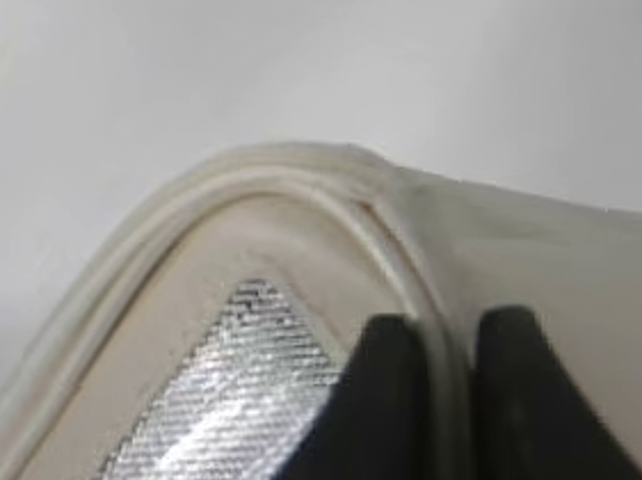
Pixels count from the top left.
Pixel (x=494, y=62) is it farther from camera than pixel (x=241, y=90)? Write 1 for yes and 0 for no.
0
What distance separates pixel (x=492, y=433) from the camera? Tell me briefly.
Somewhere near 9 centimetres.
What's the camera's distance to pixel (x=190, y=94)? Tell me briefly.
Looks like 42 centimetres.
Give me the depth of pixel (x=35, y=136). Answer in a sentence.
Pixel (x=35, y=136) sits about 48 centimetres away.
I need the actual distance from pixel (x=35, y=136) to pixel (x=190, y=94), not the on-screen one. Tell me briefly.
About 9 centimetres, straight-line.
